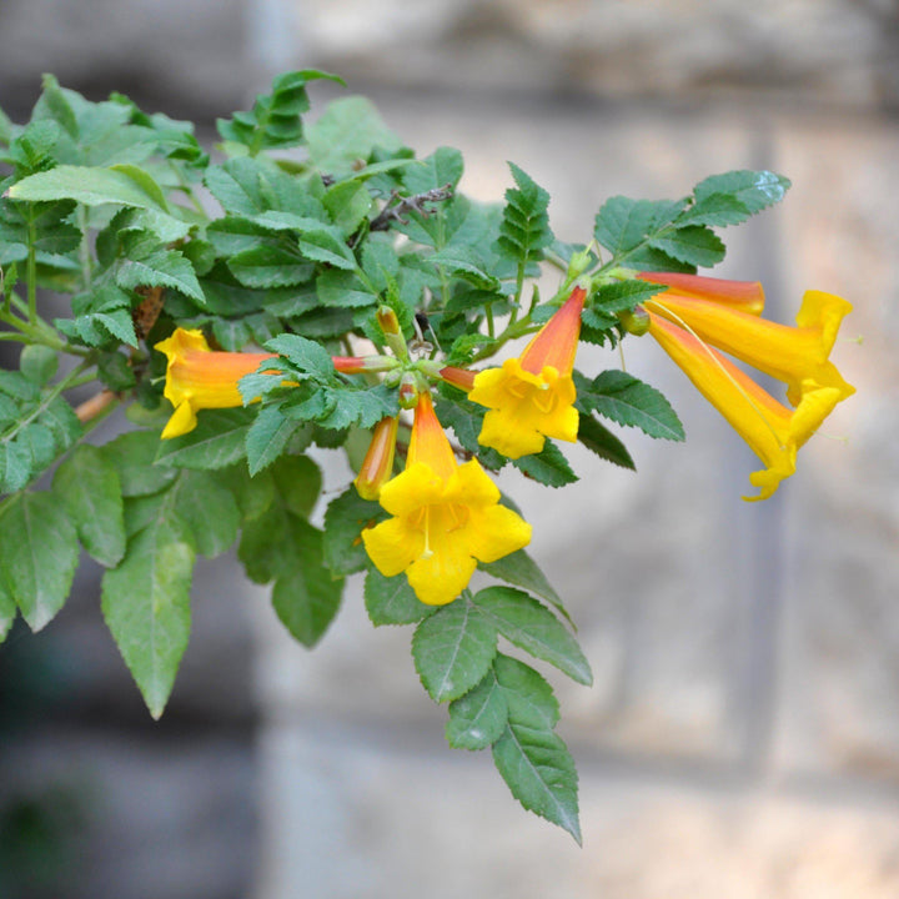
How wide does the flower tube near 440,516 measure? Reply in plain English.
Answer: The flower tube near 440,516: about 3 centimetres.
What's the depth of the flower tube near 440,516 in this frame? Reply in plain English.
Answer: Maybe 31 centimetres.
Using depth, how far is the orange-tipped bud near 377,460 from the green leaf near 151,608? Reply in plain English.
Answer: 7 centimetres
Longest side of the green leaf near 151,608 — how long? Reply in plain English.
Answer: 5 centimetres end to end.
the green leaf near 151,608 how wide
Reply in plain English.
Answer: Just about 2 centimetres.
